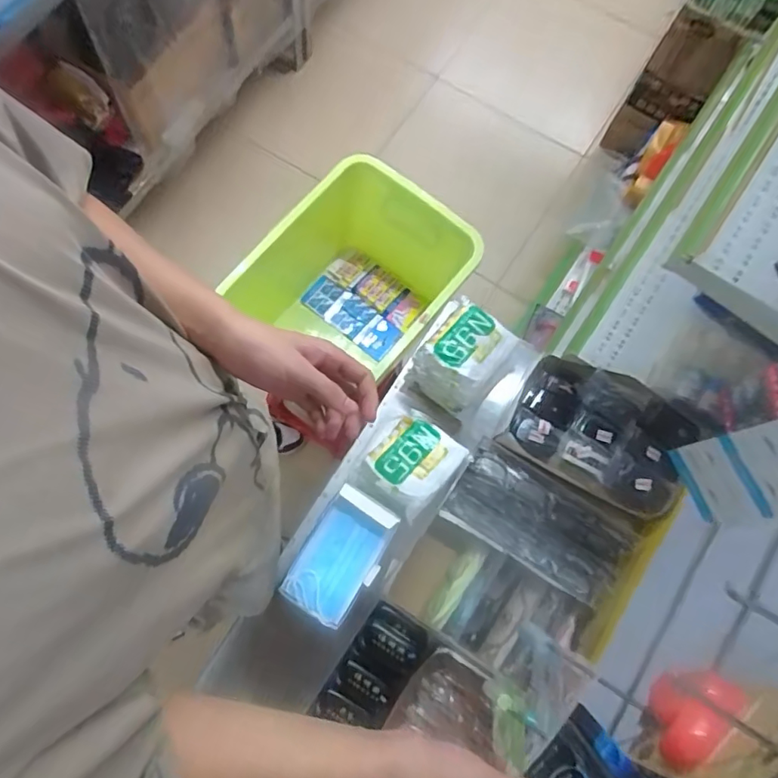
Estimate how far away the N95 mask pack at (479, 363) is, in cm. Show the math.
Edges: (524, 341), (458, 437)
Actual size ≈ 17.9 cm
Size in pixels = √((524 − 458)² + (437 − 341)²) = 116 px
Focal length ≈ 510 px
Depth = focal length × actual size / size in pixels = 510 × 17.9 / 116 = 78.7 cm
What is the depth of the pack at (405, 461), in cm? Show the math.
Edges: (375, 423), (454, 477)
Actual size ≈ 14.7 cm
Size in pixels = √((454 − 375)² + (477 − 423)²) = 96 px
Depth = focal length × actual size / size in pixels = 510 × 14.7 / 96 = 78.1 cm
